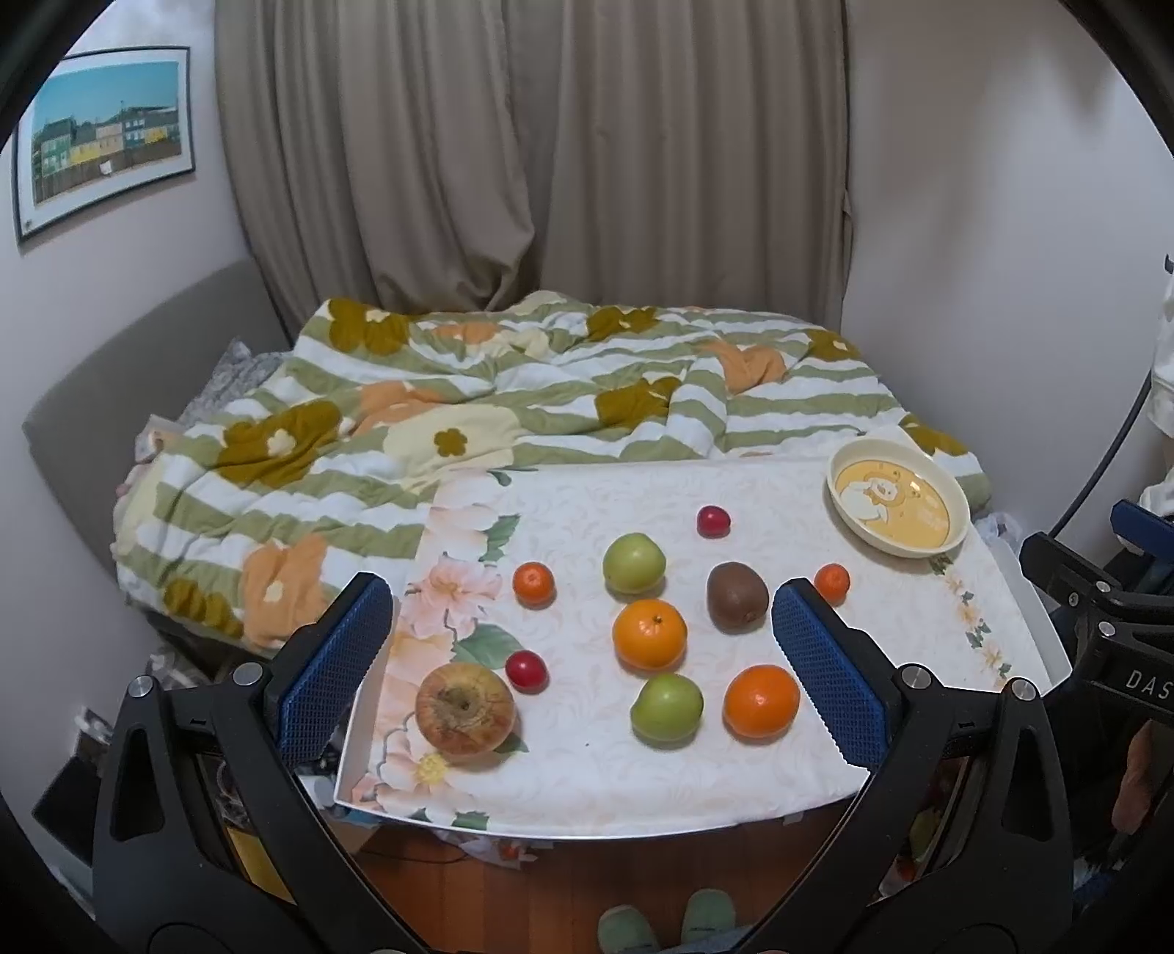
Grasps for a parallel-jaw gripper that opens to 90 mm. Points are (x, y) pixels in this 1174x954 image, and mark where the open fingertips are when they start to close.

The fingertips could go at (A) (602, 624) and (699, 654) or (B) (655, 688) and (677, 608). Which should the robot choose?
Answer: A

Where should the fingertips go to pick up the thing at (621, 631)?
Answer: [[599, 637], [696, 648]]

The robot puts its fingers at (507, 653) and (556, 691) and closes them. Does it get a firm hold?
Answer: Yes

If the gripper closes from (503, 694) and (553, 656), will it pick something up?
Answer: No

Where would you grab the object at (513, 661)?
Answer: [[504, 652], [555, 698]]

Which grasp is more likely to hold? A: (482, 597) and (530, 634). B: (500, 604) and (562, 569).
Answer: B

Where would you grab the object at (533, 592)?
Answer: [[503, 596], [566, 583]]

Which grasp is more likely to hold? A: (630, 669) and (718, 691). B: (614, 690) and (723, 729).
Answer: B

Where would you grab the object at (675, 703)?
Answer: [[621, 701], [712, 726]]

